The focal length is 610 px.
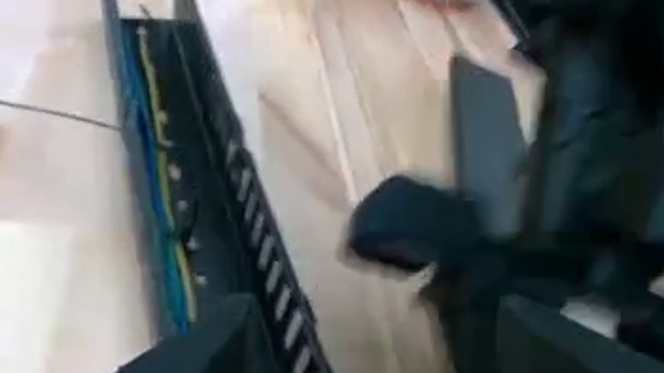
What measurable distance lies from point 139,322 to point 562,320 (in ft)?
0.677

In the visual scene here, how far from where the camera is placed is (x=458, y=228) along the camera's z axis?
0.217 meters

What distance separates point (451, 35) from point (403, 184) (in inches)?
13.89

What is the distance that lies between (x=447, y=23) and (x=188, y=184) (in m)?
0.338

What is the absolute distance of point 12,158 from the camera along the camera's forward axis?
0.312 meters

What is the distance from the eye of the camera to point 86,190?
308 millimetres

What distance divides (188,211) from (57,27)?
0.630 feet

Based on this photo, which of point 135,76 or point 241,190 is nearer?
point 241,190

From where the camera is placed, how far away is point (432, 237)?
21.5cm

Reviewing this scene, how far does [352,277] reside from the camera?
0.306 metres

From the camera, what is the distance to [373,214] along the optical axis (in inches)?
8.93

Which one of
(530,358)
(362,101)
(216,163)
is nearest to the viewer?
(530,358)

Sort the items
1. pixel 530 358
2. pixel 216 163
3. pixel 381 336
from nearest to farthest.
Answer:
pixel 530 358, pixel 381 336, pixel 216 163

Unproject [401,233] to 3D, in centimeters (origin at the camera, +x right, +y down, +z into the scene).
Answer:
(2.5, 1.7, 21.9)

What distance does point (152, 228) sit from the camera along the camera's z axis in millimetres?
290

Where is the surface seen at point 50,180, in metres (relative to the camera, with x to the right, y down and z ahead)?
(-0.142, -0.003, 0.306)

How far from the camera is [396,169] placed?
0.381 metres

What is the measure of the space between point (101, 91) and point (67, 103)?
0.023m

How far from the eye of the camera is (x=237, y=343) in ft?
0.290

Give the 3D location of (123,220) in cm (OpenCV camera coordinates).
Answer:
(-10.2, 1.7, 29.8)

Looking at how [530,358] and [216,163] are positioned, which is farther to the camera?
[216,163]

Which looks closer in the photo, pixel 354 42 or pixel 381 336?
pixel 381 336

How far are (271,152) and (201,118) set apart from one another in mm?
48
